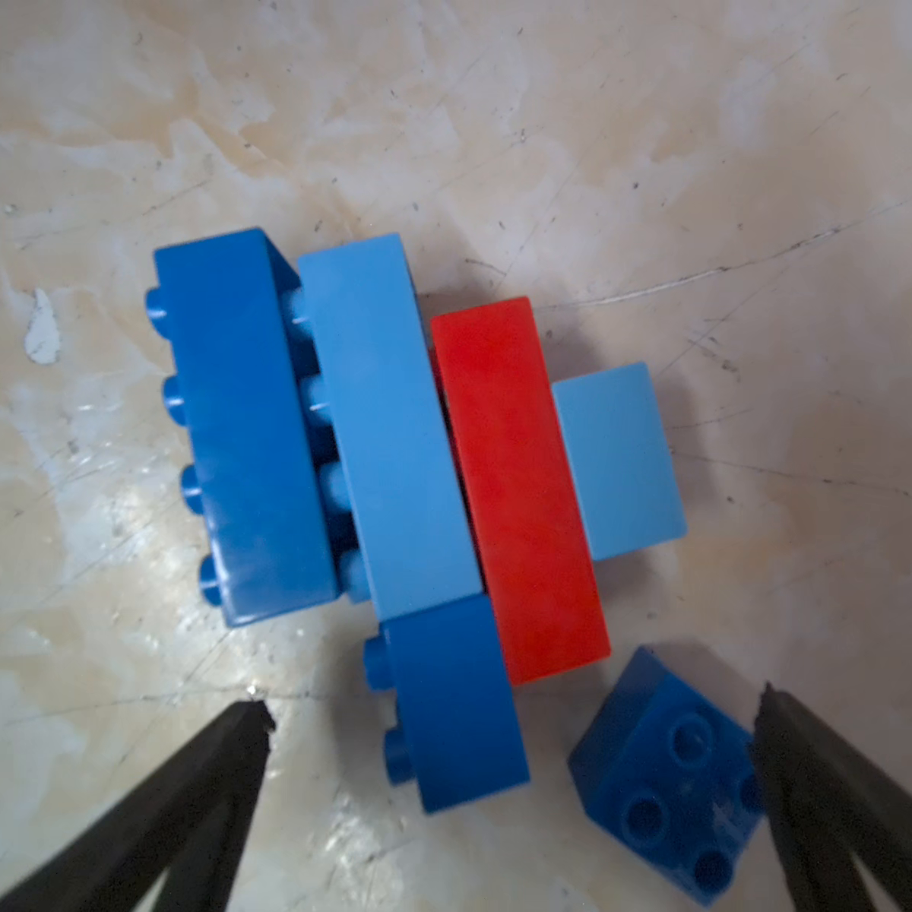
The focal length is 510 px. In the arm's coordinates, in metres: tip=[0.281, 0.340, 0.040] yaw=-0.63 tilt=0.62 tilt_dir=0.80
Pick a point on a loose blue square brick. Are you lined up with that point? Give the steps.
Loose blue square brick: at (672, 778)
Going straight down, the gripper lands at: (507, 741)
Gap right in the picture ≈ 0.034 m
Gap up in the picture ≈ -0.010 m
Picture right, in the arm's axes = (cos(yaw), sin(yaw)) = (cos(-0.63), sin(-0.63)) = (0.808, -0.589)
Picture up, in the arm's axes = (-sin(yaw), cos(yaw)) = (0.589, 0.808)
Move = gap right * picture right + gap up * picture up = 0.034 * (0.808, -0.589) + (-0.010) * (0.589, 0.808) = (0.022, -0.028) m
Target = tip + move = (0.281, 0.340) + (0.022, -0.028) = (0.303, 0.312) m
Length of the move = sqrt(0.022^2 + (-0.028)^2) = 0.036 m
Lined up (within 0.02 m)? 0.036 >= 0.02, so no
